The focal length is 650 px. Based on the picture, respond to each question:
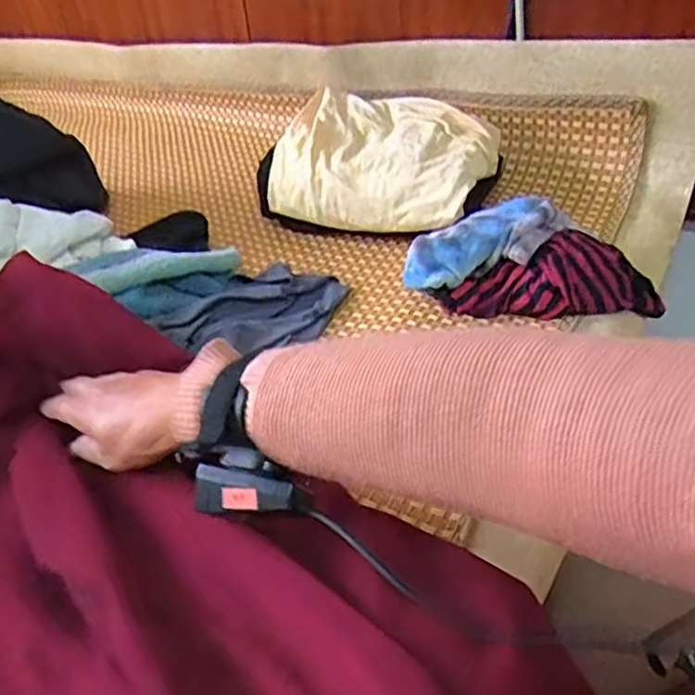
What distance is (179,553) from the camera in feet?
1.365

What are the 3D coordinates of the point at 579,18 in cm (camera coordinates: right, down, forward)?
(30.6, -43.4, 85.0)

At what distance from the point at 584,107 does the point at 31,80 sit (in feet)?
3.597

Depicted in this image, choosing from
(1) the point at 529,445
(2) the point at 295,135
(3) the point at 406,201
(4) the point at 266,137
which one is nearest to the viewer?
(1) the point at 529,445

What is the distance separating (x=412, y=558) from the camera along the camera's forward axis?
38.7cm

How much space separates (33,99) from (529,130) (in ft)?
3.508

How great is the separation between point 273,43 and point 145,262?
48.4 cm

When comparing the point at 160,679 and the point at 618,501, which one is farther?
the point at 160,679

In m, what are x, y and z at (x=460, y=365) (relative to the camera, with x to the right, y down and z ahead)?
(0.052, 0.008, 0.299)

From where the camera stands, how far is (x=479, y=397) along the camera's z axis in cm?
29.1

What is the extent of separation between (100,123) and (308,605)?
1.181 m

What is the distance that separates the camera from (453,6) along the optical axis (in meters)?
0.830

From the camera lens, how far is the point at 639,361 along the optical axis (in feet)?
0.836

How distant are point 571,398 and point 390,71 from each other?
0.757m

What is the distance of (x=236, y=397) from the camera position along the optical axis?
38.4 cm

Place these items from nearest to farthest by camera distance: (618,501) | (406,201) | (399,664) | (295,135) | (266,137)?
1. (618,501)
2. (399,664)
3. (406,201)
4. (295,135)
5. (266,137)

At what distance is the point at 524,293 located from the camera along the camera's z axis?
615 mm

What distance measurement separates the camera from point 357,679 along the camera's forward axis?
0.351m

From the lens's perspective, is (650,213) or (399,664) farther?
(650,213)

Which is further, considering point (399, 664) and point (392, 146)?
point (392, 146)

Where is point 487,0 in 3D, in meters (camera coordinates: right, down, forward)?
(0.173, -0.429, 0.797)

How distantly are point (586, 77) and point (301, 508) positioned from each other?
2.169ft

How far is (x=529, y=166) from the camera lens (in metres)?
0.859
